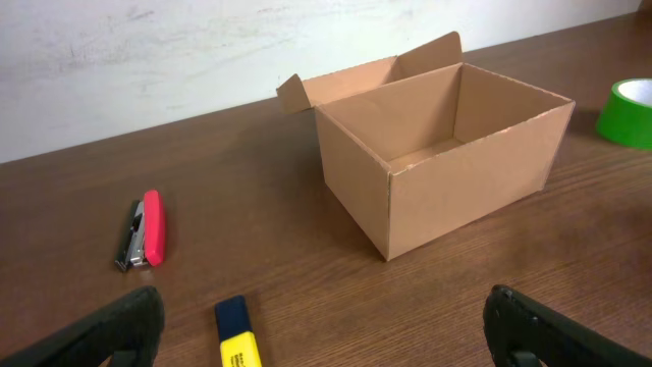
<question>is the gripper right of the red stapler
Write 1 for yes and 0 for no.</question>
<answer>1</answer>
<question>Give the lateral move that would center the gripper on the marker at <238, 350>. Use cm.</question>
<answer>left: 6.1</answer>
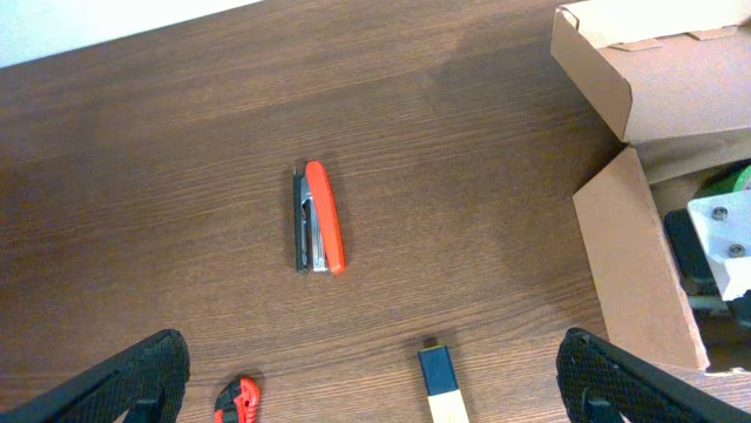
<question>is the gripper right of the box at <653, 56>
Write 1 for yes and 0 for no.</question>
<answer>0</answer>
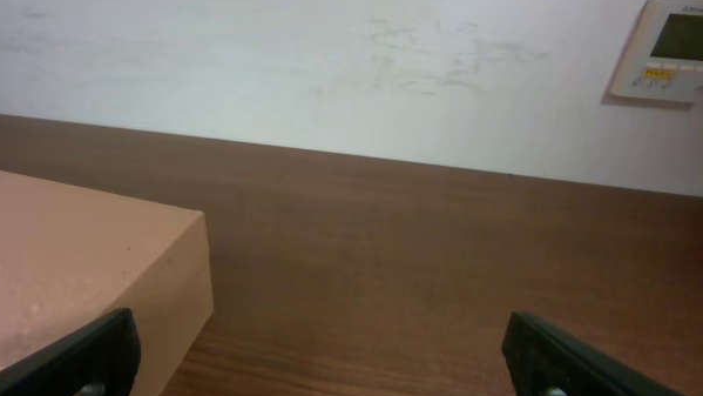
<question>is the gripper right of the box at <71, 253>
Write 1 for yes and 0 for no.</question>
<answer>1</answer>
